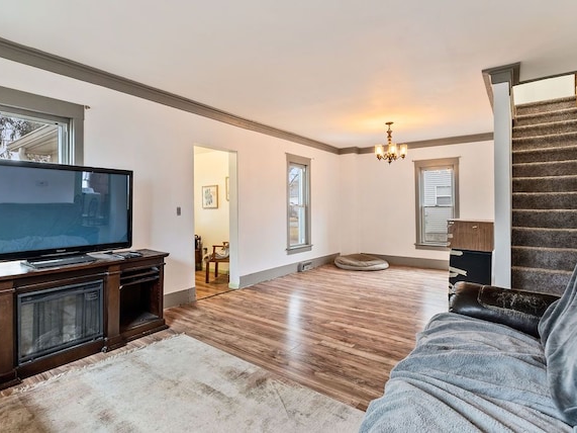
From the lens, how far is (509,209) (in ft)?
10.5

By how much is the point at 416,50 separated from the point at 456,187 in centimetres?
417

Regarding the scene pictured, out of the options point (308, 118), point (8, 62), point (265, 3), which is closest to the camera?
point (265, 3)

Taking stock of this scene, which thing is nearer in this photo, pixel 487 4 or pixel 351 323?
pixel 487 4

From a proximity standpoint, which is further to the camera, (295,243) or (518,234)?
(295,243)

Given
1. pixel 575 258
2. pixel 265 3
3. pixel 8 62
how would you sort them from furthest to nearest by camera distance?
pixel 575 258
pixel 8 62
pixel 265 3

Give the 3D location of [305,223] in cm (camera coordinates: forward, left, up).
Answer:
(646, -33, -13)

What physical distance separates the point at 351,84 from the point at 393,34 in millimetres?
1006

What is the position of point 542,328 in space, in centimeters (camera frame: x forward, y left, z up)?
(168, -124, -55)

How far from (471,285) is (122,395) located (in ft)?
7.60

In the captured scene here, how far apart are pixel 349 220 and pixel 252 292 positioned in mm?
3501

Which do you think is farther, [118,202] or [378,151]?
[378,151]

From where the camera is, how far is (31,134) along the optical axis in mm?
2880

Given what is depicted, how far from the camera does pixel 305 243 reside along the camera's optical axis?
6.47 m

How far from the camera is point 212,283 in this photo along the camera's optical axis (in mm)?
5249

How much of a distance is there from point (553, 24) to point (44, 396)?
436cm

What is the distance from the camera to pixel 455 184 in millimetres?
6395

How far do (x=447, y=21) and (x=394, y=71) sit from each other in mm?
848

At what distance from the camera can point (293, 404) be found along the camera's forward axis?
2016 millimetres

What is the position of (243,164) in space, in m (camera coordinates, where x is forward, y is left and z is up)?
(4.93, 0.68, 0.77)

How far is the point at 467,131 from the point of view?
5870 mm

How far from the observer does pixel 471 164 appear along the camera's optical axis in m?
6.20

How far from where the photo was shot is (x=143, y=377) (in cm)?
231
